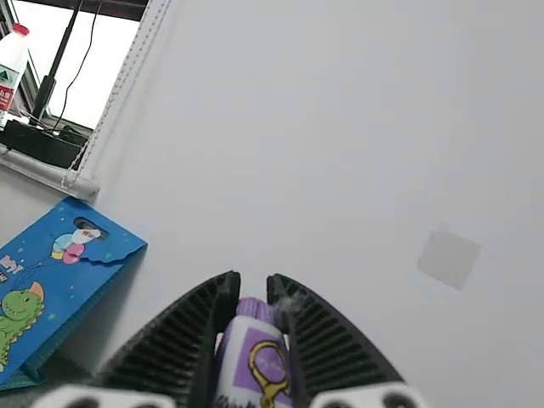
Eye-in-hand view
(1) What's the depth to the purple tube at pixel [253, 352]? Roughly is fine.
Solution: It's 10cm away.
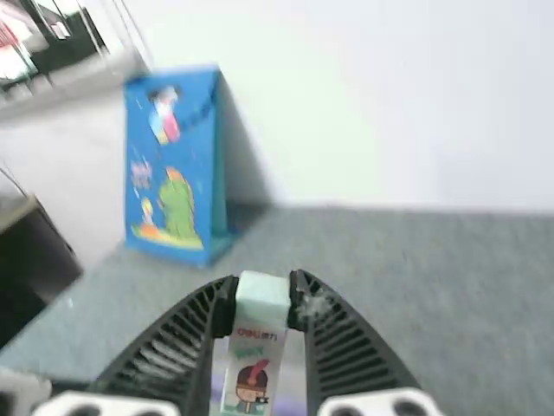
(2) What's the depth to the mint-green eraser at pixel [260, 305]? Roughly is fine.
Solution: It's 12cm away.
